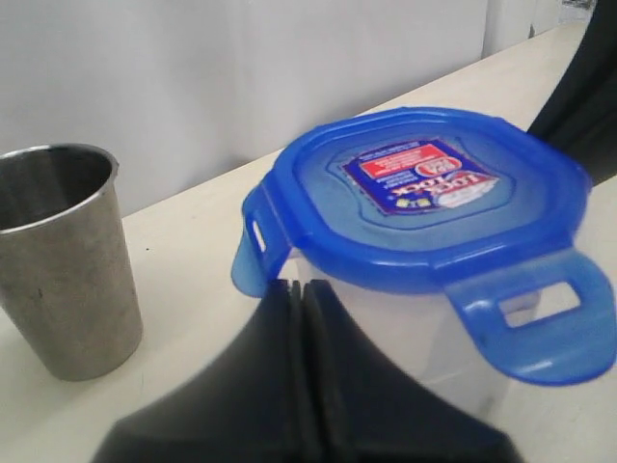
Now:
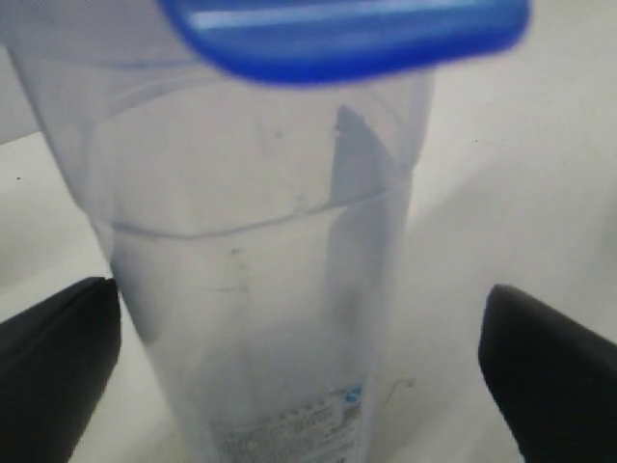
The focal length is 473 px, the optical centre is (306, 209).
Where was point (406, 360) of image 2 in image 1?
[482, 416]
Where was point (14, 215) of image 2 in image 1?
[151, 282]
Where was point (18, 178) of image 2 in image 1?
[147, 249]
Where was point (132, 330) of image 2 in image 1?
hidden
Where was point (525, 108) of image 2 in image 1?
hidden
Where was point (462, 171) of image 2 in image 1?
hidden
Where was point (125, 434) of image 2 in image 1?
out of view
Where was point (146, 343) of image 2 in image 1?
hidden
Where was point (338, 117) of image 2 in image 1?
hidden
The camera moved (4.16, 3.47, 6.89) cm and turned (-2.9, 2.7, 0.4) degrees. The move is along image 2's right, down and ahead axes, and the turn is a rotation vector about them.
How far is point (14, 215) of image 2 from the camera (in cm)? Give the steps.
Same point in image 1: (151, 282)
Lens distortion: small
Corrected for the turn = (151, 282) rotated by (2.9, -2.7, -0.4) degrees = (127, 260)
Parallax in x = 127 - 14 = 113 px
Pixels from centre = 127 - 306 = -179 px
Depth = (focal length · move right - pixels from centre · move ahead) / parallax = (473 · 4.16 - (-179) · 6.89) / 113 = (1967.68 - (-1233.31)) / 113 = 3200.99 / 113 = 28.3 cm
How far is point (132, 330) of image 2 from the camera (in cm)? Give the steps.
Same point in image 1: hidden, so can't triangulate
Depth by eye ≈ 22.0 cm
